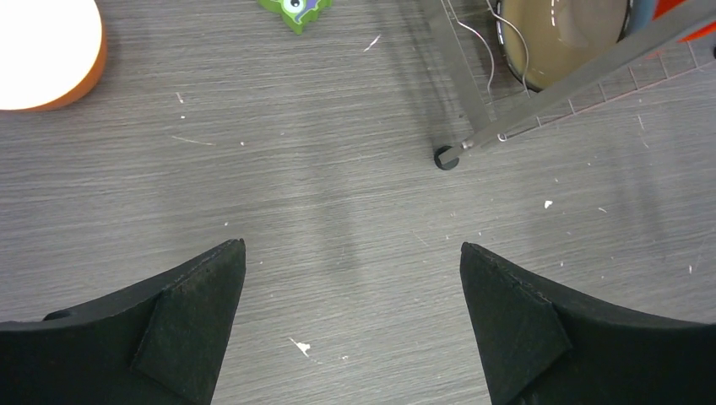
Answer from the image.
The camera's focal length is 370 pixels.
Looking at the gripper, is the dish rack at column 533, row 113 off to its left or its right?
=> right
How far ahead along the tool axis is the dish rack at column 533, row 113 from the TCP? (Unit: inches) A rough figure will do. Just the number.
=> 4
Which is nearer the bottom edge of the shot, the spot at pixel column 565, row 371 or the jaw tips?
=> the spot at pixel column 565, row 371
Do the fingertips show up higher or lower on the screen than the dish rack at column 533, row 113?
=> lower
